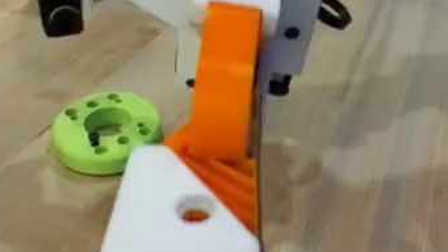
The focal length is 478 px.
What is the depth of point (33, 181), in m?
0.369
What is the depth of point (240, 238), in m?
0.147
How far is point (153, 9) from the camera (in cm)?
26.9
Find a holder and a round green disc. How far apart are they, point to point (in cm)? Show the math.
Holder: at (75, 144), depth ≈ 37.6 cm
Round green disc: at (108, 130), depth ≈ 41.4 cm
Difference in the image plane ≈ 1.6 cm
Depth difference = 41.4 - 37.6 = 3.8 cm
Total distance = sqrt(difference in the image plane^2 + depth difference^2) = sqrt(1.6^2 + 3.8^2) = 4.1 cm
